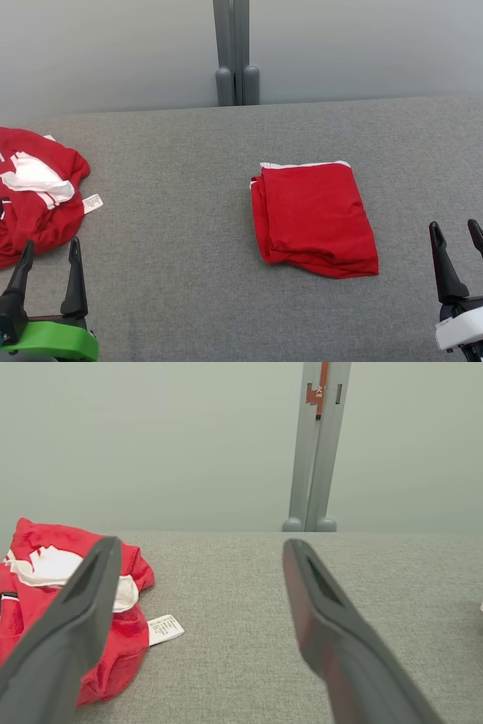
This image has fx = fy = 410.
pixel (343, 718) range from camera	7.5 cm
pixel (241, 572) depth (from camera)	40.8 cm
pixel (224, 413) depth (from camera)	71.5 cm
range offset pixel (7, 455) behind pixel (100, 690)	46.5 cm
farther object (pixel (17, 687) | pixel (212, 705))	pixel (212, 705)
